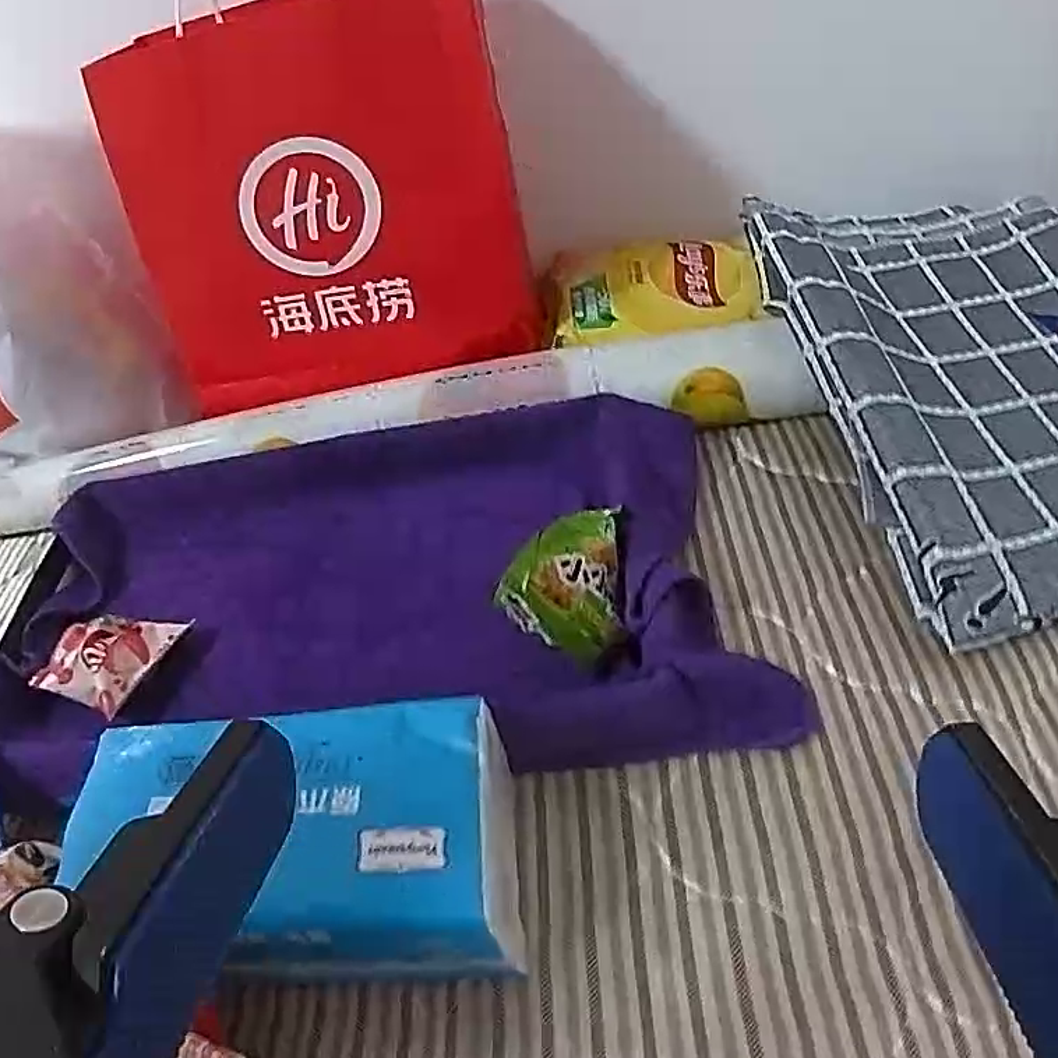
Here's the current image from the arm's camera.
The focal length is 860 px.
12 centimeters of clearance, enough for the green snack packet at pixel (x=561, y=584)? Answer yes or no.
Yes.

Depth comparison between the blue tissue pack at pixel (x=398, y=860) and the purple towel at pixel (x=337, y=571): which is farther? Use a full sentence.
Of the two, the blue tissue pack at pixel (x=398, y=860) and the purple towel at pixel (x=337, y=571), the farther is the purple towel.

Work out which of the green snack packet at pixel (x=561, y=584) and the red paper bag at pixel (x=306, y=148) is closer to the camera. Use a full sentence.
Of the green snack packet at pixel (x=561, y=584) and the red paper bag at pixel (x=306, y=148), the lower depth value goes to the green snack packet.

